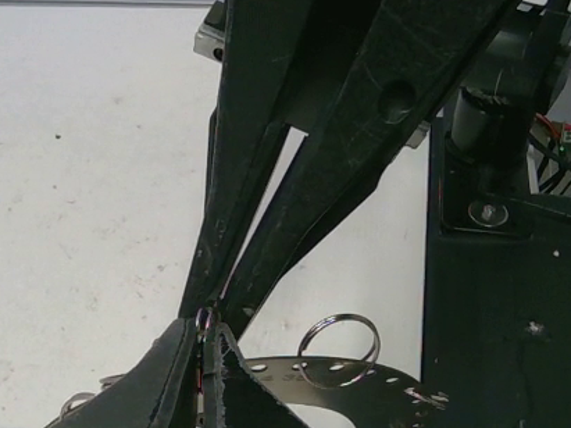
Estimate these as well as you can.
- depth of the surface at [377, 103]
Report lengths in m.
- Roughly 0.141 m.
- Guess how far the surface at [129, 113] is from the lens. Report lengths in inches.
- It's roughly 24.5 in from the lens.
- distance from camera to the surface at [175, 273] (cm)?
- 48.4 cm, roughly.
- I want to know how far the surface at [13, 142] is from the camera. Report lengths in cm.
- The surface at [13, 142] sits about 60.2 cm away.
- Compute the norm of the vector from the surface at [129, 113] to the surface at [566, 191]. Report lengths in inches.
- 16.4 in
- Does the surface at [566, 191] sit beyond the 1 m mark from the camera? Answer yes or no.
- No
